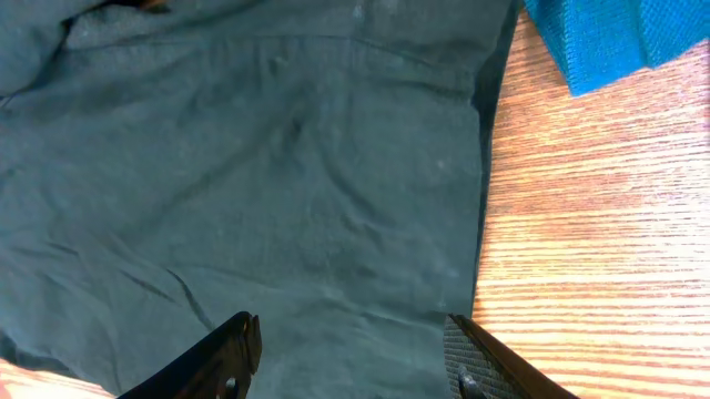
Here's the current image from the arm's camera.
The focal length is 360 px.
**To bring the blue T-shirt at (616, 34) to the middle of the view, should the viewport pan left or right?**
right

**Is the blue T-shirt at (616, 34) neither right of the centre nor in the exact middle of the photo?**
no

